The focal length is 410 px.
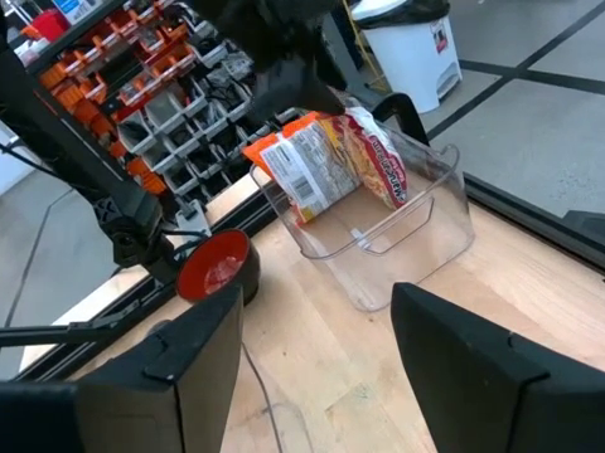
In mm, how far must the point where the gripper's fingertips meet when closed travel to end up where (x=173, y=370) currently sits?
55

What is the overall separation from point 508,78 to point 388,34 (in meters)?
0.637

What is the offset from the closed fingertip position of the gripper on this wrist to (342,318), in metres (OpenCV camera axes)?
(0.038, 0.079, 0.325)

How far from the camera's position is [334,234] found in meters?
0.532

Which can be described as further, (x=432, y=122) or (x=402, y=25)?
(x=432, y=122)

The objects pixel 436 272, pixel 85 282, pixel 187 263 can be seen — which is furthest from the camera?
pixel 85 282

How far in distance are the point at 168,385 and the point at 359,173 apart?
45.9 centimetres

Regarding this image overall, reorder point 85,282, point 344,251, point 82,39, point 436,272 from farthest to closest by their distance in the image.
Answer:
point 85,282 → point 82,39 → point 436,272 → point 344,251

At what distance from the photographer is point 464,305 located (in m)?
0.379

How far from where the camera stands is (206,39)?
1915 millimetres

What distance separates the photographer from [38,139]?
1.506 feet

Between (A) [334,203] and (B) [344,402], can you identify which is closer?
(B) [344,402]

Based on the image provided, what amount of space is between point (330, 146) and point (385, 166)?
0.087 m

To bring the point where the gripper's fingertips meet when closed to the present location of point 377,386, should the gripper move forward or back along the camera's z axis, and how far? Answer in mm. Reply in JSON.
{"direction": "forward", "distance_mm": 256}

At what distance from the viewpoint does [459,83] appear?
2204 mm

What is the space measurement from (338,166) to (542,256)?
0.251 metres

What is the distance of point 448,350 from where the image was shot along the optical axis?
79 mm

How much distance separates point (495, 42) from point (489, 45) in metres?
0.041

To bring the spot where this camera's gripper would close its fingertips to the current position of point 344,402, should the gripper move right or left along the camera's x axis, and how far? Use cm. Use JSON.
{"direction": "right", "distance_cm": 3.4}

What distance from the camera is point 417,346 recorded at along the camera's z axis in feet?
0.299

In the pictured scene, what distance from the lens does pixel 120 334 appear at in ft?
1.987

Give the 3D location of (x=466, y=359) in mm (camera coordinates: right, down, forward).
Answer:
(28, 23, 72)

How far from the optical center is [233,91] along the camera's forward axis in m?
2.114

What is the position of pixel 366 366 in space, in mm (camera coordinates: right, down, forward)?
(59, 132, 384)

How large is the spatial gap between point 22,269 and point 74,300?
1.313 metres

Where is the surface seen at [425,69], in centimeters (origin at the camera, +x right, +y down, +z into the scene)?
(59.2, -76.1, 201.1)
